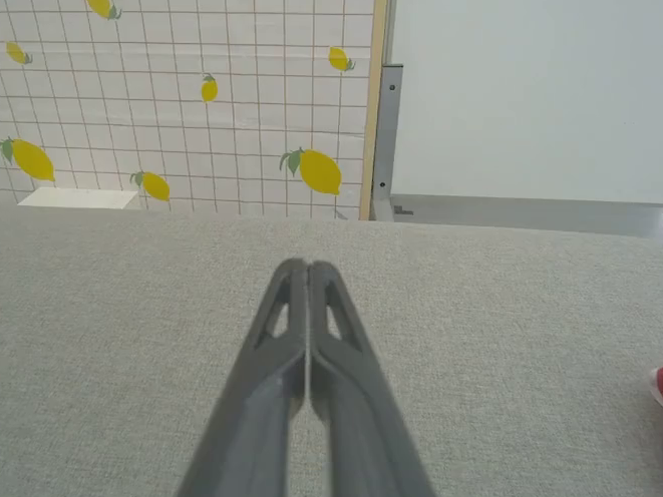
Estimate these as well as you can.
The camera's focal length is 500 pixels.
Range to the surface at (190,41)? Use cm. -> 82.7 centimeters
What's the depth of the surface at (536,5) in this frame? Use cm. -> 94.6 centimeters
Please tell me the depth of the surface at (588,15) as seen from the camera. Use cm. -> 95.4 centimeters
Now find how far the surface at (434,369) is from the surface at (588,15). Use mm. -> 943 millimeters
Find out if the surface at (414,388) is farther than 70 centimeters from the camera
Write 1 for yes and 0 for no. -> 0
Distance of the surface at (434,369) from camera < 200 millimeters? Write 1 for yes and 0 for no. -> 0
